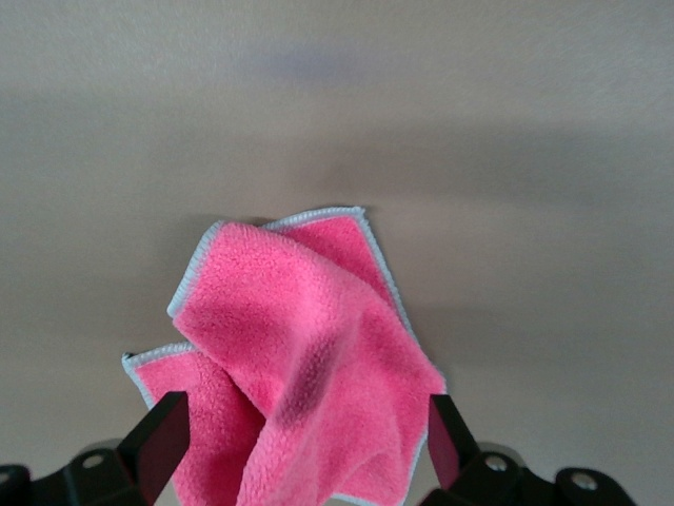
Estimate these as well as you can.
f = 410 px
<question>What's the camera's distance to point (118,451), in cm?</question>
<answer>11.2</answer>
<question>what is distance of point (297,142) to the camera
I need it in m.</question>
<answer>0.188</answer>
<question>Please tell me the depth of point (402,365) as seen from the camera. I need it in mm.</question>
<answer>219</answer>
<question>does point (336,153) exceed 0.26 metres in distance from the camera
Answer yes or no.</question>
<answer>no</answer>
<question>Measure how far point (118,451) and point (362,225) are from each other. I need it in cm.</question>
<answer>13.2</answer>
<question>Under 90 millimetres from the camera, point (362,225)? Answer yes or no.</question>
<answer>no</answer>
